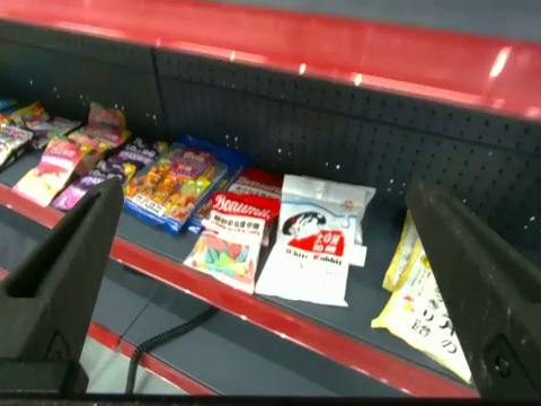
depth of the white bag at <317, 244> - 24 inches.
camera proximity the spot at pixel <313, 369> vs the spot at pixel <167, 244> - The spot at pixel <167, 244>.
farther from camera (the spot at pixel <234, 249> vs the spot at pixel <105, 342>) - The spot at pixel <105, 342>.
measured distance the spot at pixel <161, 249> to the white bag at <317, 244> - 11 inches.
the spot at pixel <169, 77>/the spot at pixel <157, 254> farther from lens - The spot at pixel <169, 77>.
